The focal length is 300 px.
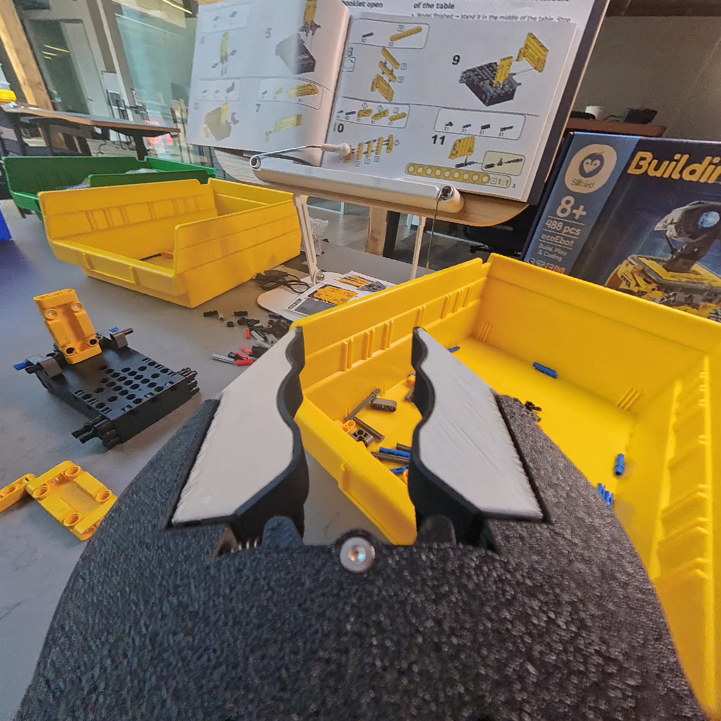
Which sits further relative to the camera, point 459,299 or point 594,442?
point 459,299

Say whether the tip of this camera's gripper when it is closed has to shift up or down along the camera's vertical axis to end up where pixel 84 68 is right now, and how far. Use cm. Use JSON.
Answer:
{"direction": "up", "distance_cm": 443.7}

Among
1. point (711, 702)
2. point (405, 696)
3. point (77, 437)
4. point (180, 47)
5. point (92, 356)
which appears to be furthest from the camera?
point (180, 47)

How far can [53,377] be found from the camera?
23.1 cm

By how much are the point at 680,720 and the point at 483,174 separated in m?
0.305

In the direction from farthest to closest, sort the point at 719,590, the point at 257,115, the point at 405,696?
the point at 257,115
the point at 719,590
the point at 405,696

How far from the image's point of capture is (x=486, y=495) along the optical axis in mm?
65

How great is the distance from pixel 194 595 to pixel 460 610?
4.1 cm

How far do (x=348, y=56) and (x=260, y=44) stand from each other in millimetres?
87

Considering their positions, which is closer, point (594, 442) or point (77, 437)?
point (77, 437)

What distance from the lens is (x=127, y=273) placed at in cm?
36.0

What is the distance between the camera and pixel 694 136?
7.946ft

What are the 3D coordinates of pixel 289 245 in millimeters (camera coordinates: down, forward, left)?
(-201, 529, 124)

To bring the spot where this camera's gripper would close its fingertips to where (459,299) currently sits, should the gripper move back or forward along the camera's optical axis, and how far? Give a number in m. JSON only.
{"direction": "forward", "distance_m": 0.166}

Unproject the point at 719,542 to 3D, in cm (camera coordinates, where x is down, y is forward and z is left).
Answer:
(7.2, 12.0, -14.2)

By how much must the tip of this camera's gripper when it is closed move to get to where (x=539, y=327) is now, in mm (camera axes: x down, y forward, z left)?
(-23, 184, -199)

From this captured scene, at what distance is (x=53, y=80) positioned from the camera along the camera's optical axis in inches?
175.63

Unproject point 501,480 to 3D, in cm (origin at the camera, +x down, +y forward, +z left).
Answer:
(2.7, 6.8, -3.2)

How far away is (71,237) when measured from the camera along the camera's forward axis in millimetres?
398

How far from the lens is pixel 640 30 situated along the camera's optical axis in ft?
7.630

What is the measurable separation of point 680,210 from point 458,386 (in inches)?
14.38

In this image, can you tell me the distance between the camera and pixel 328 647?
0.137 ft

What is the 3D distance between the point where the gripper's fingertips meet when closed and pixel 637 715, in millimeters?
134

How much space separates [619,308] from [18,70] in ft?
20.982

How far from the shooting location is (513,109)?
24.5 centimetres

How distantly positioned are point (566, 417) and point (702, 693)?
0.726 ft

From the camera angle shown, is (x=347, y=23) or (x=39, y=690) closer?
(x=39, y=690)
